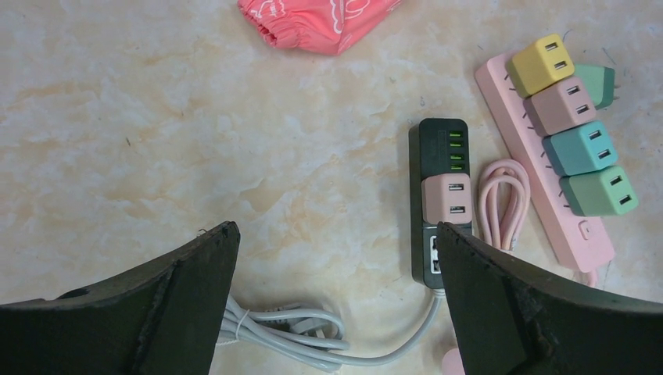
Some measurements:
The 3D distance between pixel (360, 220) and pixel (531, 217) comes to 18.1 cm.
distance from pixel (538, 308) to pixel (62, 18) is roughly 43.4 cm
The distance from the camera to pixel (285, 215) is 32.5 cm.
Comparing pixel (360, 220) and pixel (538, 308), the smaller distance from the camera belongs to pixel (538, 308).
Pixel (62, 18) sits 31.8 cm from the camera.
